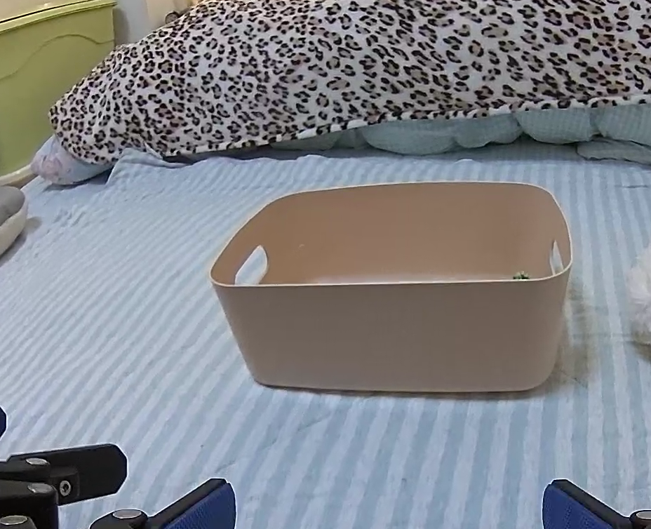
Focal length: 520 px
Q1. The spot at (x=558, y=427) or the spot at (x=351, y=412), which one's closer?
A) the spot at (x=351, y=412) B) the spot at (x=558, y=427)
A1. B

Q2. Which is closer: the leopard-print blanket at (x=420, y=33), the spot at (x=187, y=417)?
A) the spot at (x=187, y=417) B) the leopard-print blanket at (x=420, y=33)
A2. A

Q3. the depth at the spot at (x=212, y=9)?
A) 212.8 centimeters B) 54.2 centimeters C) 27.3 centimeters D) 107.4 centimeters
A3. D

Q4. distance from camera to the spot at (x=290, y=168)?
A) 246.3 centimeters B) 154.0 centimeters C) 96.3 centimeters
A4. C

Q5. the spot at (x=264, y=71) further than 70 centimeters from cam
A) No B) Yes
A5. B

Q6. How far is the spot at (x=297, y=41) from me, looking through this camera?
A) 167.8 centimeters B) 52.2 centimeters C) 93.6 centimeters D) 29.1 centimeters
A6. C

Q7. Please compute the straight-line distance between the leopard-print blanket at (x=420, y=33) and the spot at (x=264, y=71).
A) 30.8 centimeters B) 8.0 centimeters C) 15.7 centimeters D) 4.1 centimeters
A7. A

